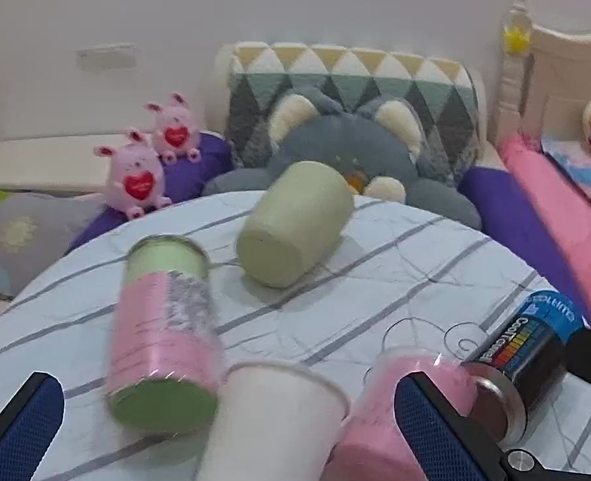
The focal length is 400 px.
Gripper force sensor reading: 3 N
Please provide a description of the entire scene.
Several cup-shaped and can-shaped objects in pink, pale green, white and black-and-blue are arranged on a white table with grey lines. Behind the table are a large grey plush toy, a cushion with a triangle pattern and two small pink toys bearing red hearts. Dark gripper parts are visible at the lower edges of the view.
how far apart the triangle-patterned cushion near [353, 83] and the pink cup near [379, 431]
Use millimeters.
I'd say 925 mm.
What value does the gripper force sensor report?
The gripper force sensor reports 3 N.
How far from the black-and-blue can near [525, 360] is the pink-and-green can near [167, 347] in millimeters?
Roughly 206 mm.
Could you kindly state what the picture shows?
The picture shows a group of colourful cylindrical objects on a white, grey-lined table, with soft toys and a patterned cushion in the background.
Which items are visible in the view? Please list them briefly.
Cup- and can-shaped objects, table, plush toy, patterned cushion, pink toys, purple fabric
